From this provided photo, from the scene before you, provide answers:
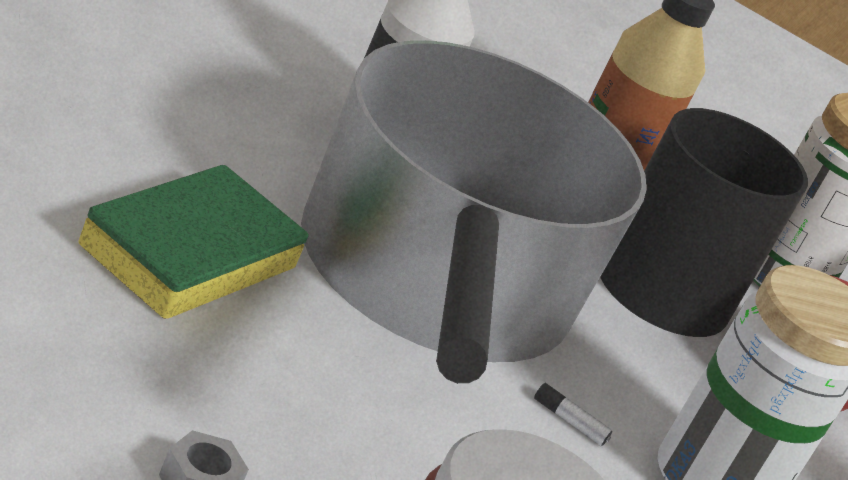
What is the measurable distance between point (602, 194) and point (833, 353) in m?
0.21

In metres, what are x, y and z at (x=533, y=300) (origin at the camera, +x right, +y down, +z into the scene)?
(0.058, 0.032, 1.012)

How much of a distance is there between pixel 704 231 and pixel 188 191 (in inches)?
11.54

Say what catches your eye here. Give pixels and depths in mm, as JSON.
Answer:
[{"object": "pot", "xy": [491, 158], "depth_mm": 1142}, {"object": "battery", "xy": [573, 414], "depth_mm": 1008}]

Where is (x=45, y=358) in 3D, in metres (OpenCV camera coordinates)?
(-0.177, 0.055, 0.901)

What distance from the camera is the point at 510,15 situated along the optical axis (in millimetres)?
1393

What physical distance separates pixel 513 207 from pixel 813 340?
0.881 feet

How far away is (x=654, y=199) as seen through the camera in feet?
3.62

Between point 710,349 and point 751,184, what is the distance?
0.10 meters

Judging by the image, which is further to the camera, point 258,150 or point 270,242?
point 258,150

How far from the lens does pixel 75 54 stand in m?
1.13

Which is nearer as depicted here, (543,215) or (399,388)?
(399,388)

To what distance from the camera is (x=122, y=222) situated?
3.175 ft

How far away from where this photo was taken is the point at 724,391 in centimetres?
96.0

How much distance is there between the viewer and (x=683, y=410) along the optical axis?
0.99 m

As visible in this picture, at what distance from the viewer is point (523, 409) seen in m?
1.01

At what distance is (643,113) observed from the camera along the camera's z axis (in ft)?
3.90

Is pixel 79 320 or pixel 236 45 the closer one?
pixel 79 320
